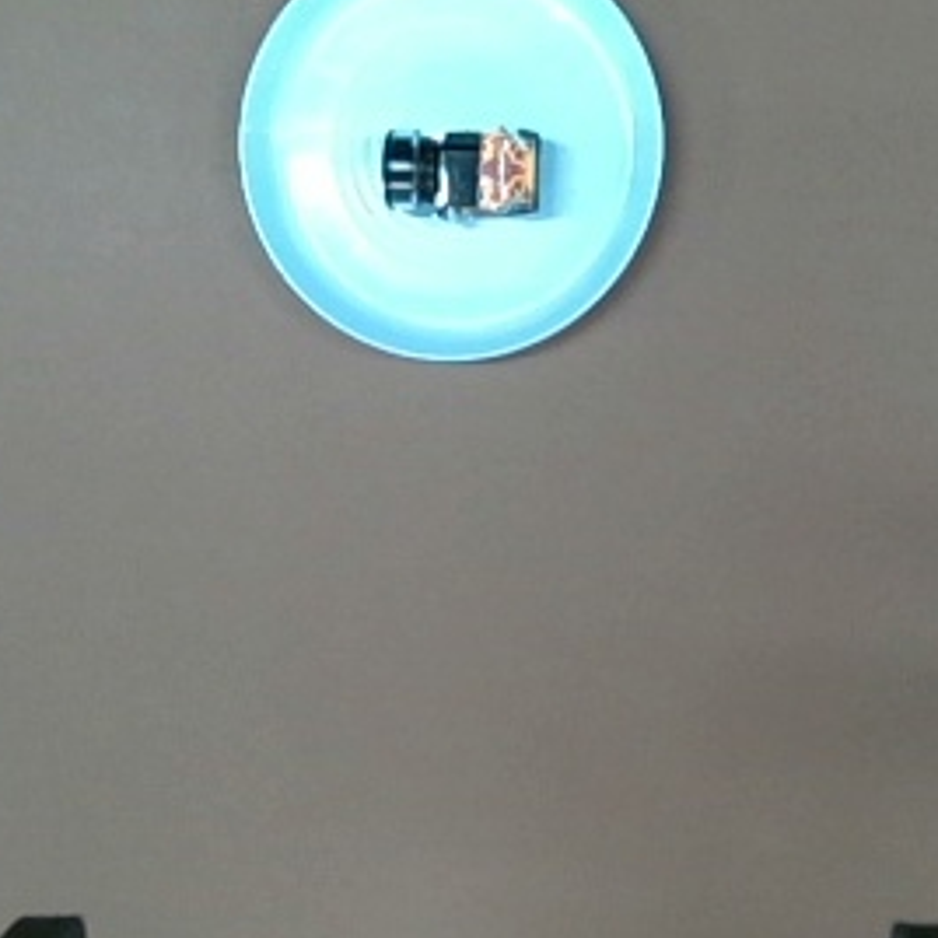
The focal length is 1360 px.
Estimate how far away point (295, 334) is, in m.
0.620
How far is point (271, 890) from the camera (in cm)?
65.6
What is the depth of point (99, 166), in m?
0.615
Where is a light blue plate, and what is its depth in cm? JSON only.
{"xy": [435, 29], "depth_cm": 59.1}
